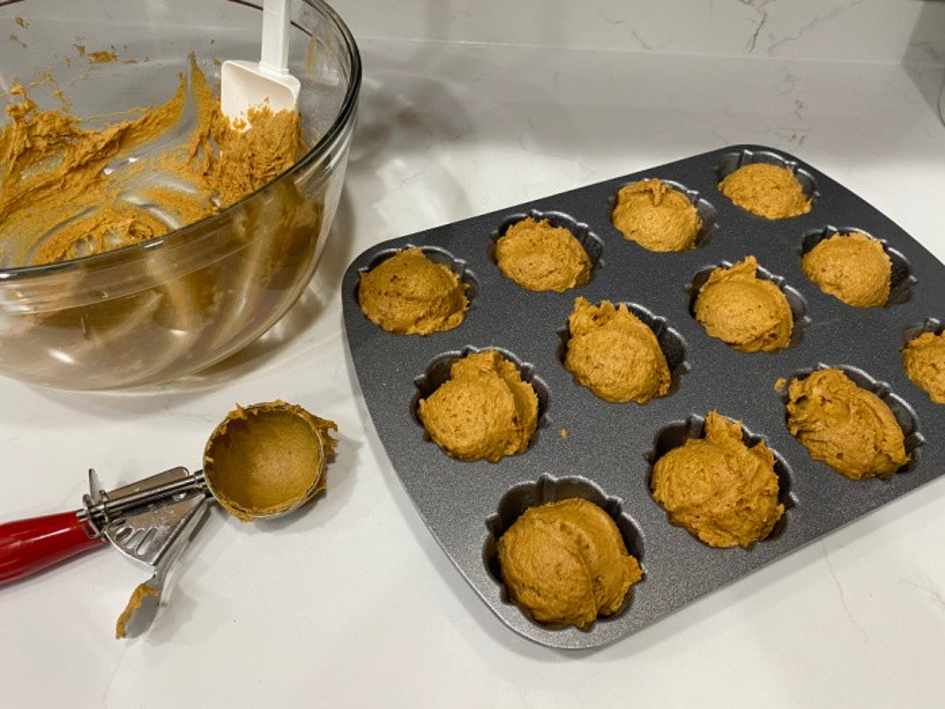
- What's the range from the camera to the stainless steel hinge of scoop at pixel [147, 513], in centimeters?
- 41.4 centimeters
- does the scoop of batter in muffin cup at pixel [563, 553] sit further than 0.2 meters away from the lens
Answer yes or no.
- Yes
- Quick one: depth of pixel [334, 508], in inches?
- 17.5 inches
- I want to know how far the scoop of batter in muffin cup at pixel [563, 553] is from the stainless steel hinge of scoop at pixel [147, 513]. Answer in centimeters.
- 17.2 centimeters
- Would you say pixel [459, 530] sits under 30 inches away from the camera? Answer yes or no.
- Yes
